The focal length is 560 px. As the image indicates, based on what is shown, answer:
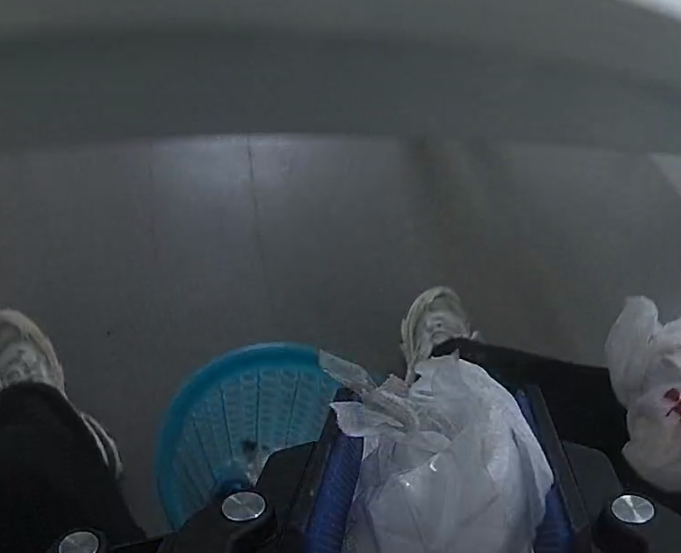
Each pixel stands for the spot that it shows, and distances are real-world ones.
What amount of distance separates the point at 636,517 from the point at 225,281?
2.967 feet

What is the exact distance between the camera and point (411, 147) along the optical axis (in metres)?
1.290

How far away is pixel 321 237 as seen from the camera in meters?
1.049

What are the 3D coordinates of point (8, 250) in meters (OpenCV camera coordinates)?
(-0.605, -0.045, 0.873)

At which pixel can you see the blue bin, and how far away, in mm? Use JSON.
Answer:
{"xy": [239, 424], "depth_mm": 662}

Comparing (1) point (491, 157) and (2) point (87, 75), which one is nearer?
(2) point (87, 75)

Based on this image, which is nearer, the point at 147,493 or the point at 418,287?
the point at 147,493

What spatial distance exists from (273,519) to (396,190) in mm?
1126

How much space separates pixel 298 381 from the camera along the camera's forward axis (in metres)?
0.614

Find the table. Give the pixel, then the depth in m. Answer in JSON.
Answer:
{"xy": [248, 36], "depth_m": 0.099}

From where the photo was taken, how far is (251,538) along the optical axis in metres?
0.078

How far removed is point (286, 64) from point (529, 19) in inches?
2.11

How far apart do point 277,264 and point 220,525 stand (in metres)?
0.913

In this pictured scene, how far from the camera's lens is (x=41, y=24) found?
8.3 centimetres

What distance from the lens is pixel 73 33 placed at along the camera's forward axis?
8.7 centimetres

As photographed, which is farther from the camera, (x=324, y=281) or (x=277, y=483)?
(x=324, y=281)

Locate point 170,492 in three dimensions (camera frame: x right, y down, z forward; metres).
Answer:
(-0.165, 0.198, 0.475)

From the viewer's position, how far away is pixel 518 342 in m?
0.984

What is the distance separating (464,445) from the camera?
0.098 meters

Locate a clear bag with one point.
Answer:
(446,523)
